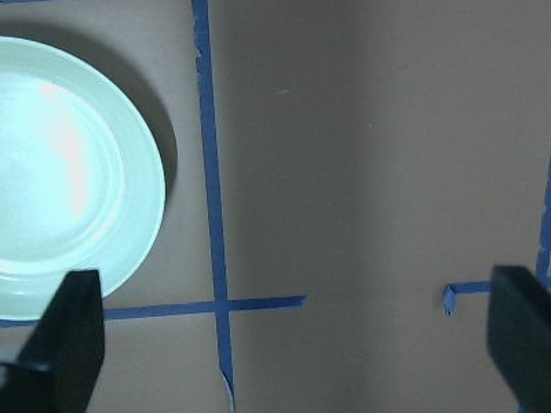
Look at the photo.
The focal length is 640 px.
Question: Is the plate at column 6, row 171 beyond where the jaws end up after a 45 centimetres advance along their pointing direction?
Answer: no

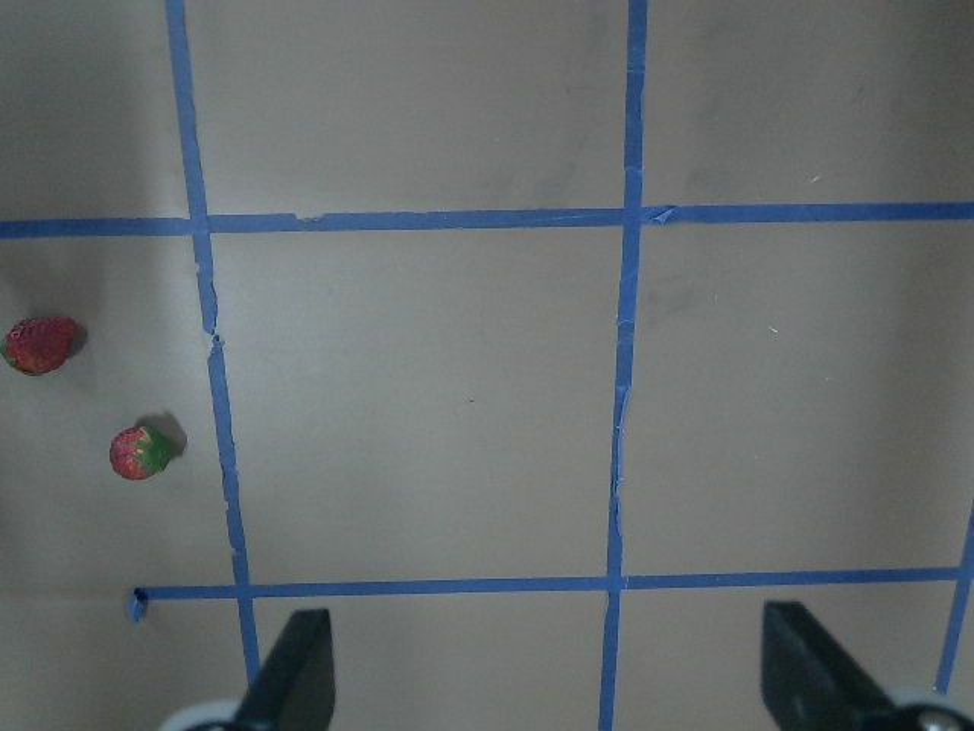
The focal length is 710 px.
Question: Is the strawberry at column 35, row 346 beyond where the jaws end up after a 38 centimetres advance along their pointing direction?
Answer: no

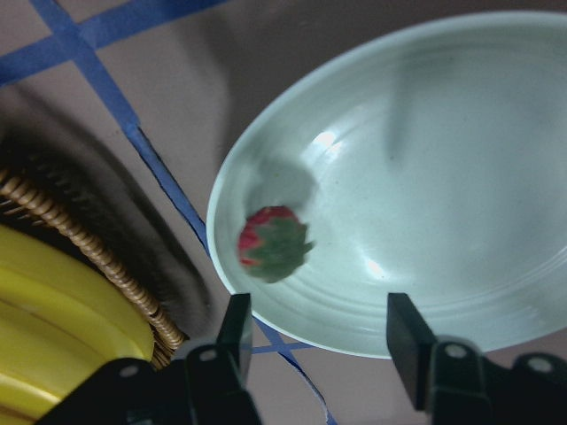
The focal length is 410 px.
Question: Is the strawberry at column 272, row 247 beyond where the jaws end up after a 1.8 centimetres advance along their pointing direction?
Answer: yes

